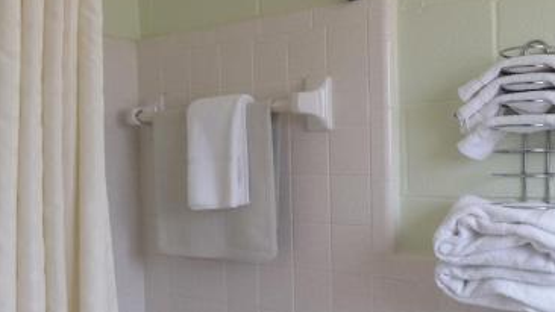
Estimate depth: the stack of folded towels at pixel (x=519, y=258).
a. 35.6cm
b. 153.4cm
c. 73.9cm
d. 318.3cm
b
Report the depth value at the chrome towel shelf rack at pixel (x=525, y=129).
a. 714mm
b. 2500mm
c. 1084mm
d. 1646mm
d
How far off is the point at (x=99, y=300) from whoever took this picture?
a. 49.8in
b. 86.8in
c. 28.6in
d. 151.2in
a
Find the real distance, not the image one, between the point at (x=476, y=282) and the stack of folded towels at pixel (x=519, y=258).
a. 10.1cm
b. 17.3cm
a
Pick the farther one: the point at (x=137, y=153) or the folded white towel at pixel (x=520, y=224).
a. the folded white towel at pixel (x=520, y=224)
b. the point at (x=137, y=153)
b
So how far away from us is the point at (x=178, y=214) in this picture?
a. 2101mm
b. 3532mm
a
